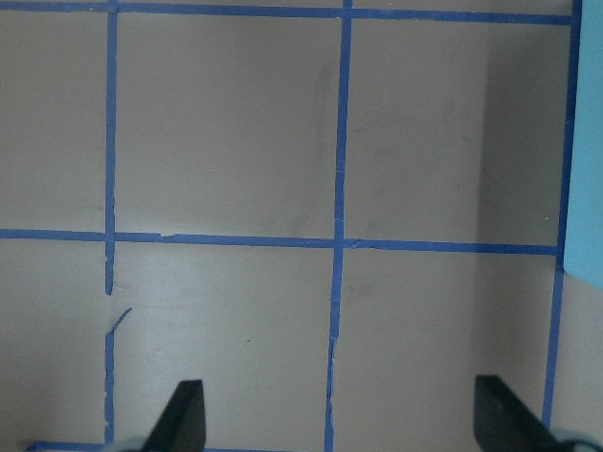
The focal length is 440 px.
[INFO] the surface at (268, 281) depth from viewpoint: 18.9 inches
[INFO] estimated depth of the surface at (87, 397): 19.5 inches
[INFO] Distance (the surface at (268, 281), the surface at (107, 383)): 8.4 inches
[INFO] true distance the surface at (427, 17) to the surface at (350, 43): 3.3 inches
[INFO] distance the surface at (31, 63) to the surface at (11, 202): 5.9 inches
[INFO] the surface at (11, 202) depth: 18.8 inches
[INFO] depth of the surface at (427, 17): 17.8 inches
